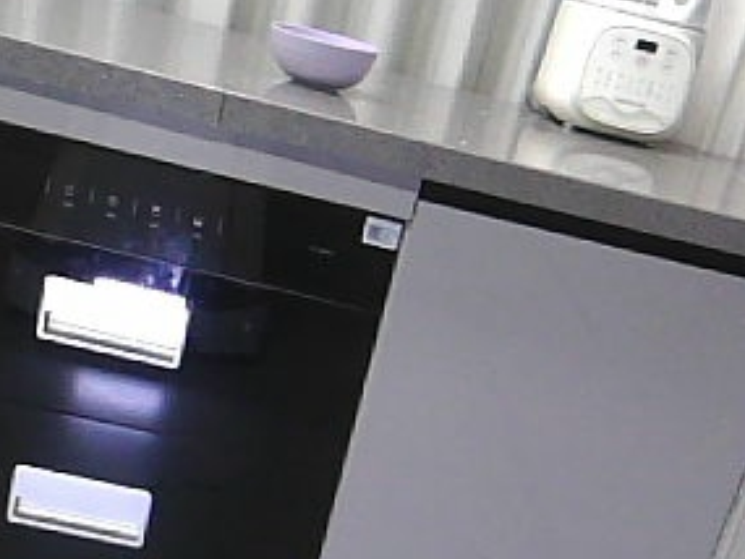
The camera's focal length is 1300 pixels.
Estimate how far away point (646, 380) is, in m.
1.528
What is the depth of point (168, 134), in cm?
141.0
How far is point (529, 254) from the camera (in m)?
1.466
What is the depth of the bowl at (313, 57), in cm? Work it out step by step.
Real size ≈ 11.5 cm
Opposite edges: (274, 47), (368, 71)
Apparent size = √((368 - 274)² + (71 - 47)²) = 97 px
Distance from the camera = focal length · real size / apparent size = 1300 · 11.5 / 97 = 154.1 cm
